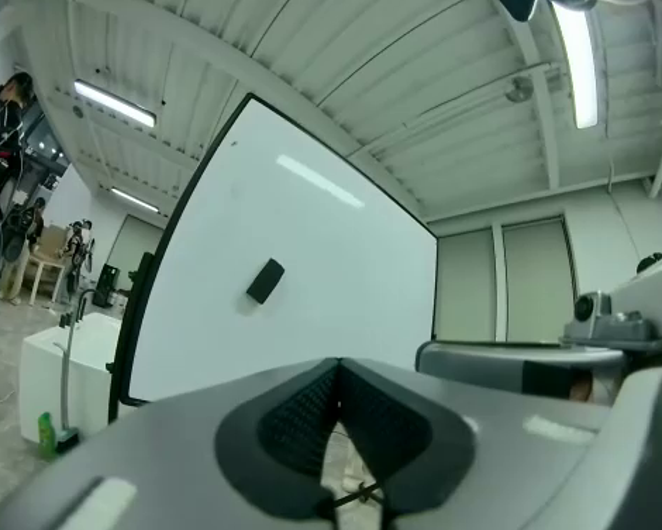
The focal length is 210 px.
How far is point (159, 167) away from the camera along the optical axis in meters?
2.635

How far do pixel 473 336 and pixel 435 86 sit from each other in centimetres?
215.1

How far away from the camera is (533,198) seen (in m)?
1.516

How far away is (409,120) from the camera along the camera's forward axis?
52.74 inches

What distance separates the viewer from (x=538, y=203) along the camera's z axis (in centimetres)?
152.8

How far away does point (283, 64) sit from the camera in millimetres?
1185

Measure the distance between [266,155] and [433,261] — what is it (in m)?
0.849

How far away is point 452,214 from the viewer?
2189mm

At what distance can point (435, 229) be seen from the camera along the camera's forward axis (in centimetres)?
241.1

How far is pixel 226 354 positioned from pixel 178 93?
246.2 cm

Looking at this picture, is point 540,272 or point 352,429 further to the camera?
point 540,272

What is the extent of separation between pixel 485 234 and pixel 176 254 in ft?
8.542

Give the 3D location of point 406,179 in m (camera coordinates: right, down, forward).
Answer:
(0.779, -0.888, 2.032)

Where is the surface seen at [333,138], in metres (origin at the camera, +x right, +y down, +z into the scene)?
(0.009, -1.062, 1.626)

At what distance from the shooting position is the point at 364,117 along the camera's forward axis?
1.500 m

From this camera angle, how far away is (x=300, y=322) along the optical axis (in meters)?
0.521

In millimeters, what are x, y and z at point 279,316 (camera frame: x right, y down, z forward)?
(-122, 122, 492)

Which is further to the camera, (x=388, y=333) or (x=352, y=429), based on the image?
(x=388, y=333)

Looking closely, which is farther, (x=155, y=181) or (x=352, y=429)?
(x=155, y=181)

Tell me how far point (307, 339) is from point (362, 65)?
5.440ft

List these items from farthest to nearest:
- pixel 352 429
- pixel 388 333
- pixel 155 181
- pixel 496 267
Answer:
pixel 155 181 > pixel 496 267 > pixel 388 333 > pixel 352 429

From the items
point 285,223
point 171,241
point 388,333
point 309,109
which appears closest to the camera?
point 171,241

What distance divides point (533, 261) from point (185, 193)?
2544 millimetres
